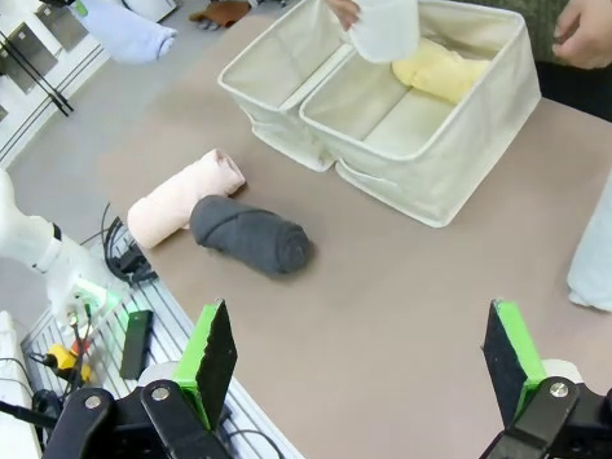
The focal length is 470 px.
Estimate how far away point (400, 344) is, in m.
0.54
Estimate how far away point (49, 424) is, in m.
0.56
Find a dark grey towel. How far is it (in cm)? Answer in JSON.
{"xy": [249, 233], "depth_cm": 62.8}
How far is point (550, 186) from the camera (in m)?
0.58
